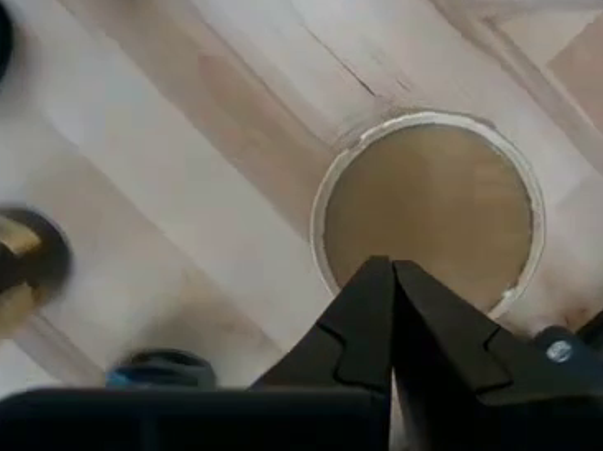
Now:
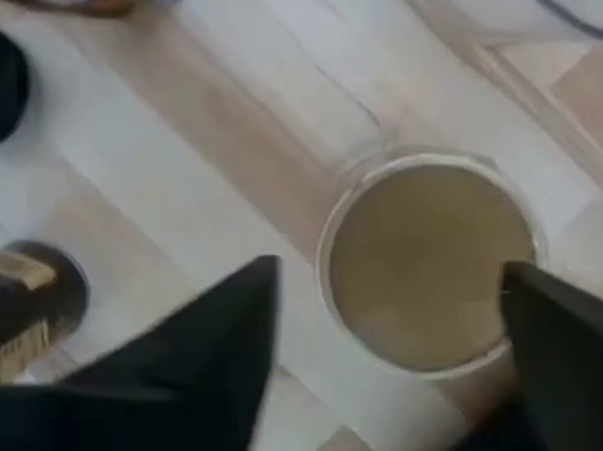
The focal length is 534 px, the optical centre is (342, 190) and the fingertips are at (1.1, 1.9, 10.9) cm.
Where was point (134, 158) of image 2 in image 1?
[121, 123]
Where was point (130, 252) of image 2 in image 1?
[116, 220]
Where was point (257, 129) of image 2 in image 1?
[250, 97]
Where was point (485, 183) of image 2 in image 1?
[485, 145]
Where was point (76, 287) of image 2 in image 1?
[58, 252]
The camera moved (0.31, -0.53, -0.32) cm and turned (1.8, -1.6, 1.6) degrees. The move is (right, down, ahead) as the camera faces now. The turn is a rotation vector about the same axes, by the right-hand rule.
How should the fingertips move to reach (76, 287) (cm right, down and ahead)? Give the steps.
Match in image 1: (58, 252)
Lens distortion: small, but the parallax is too slight for a reliable depth
Depth by eye ≈ 23.6 cm
Right of the camera = (x - centre x) × depth / focal length = (76 - 342) × 23.6 / 534 = -11.8 cm
Down from the camera = (y - centre y) × depth / focal length = (287 - 190) × 23.6 / 534 = 4.3 cm
Offset = (right, down, depth) - fingertips = (-11.8, 4.3, 23.6) - (1.1, 1.9, 10.9) = (-12.9, 2.4, 12.7) cm
Would the fingertips close on that exact spot? no
